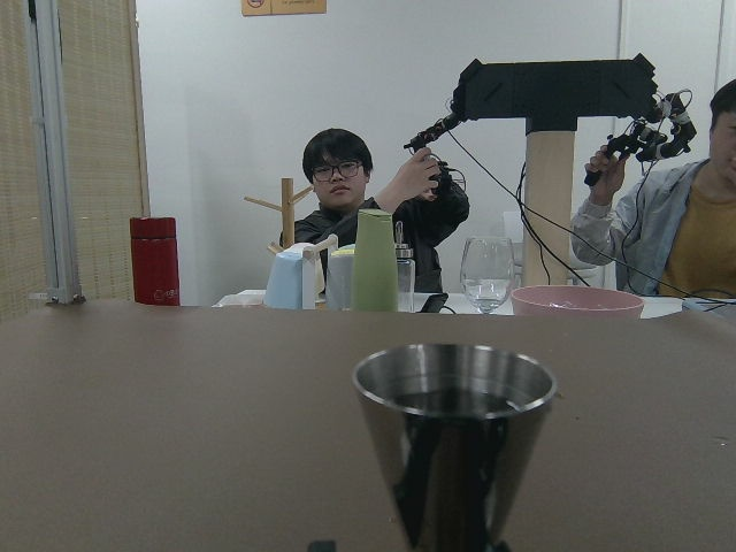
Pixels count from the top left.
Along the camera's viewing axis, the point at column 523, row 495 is 283 mm out.
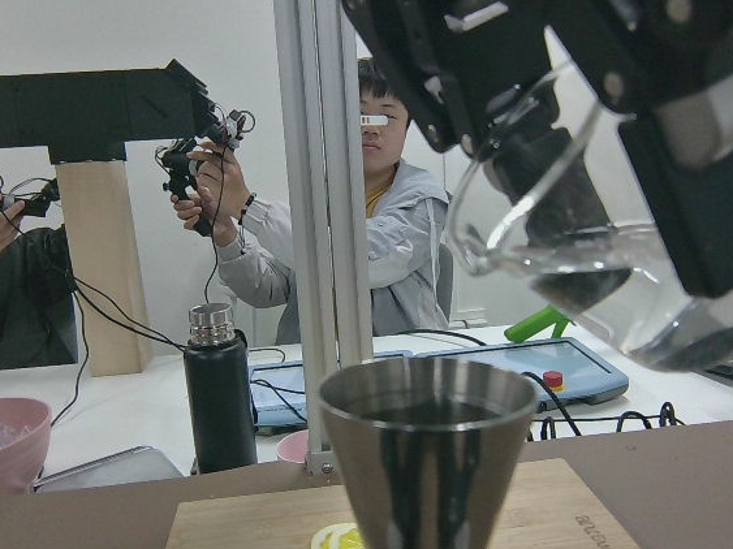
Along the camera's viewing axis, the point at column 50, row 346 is 1509 mm out.
